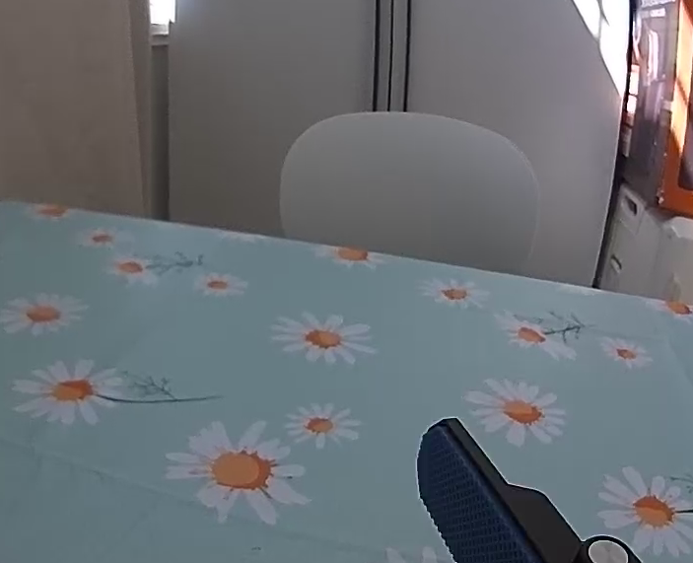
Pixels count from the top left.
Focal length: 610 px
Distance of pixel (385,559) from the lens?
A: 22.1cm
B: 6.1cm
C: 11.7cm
A
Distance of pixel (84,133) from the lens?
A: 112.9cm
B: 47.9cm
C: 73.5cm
C
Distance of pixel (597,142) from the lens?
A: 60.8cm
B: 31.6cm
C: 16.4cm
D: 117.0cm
D
